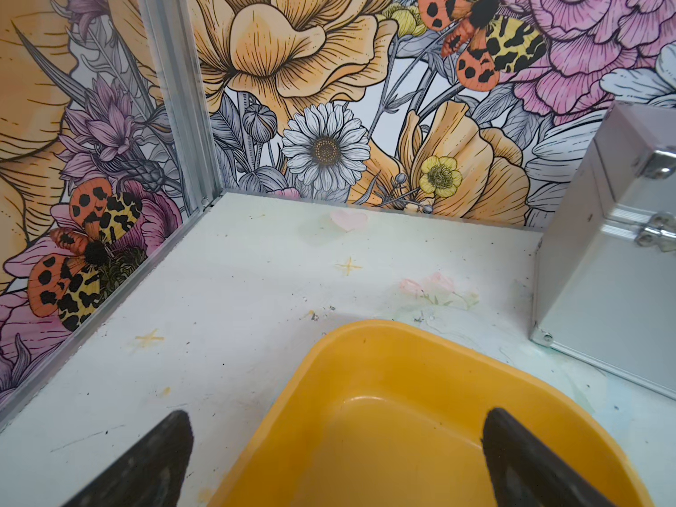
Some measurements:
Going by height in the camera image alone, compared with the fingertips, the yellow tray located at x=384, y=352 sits higher.
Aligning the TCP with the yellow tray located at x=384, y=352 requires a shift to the right.
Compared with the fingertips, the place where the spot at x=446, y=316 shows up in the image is higher.
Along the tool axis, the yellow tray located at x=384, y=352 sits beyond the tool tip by 9 cm.
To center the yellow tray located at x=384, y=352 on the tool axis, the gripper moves 3 cm to the right and 5 cm down.
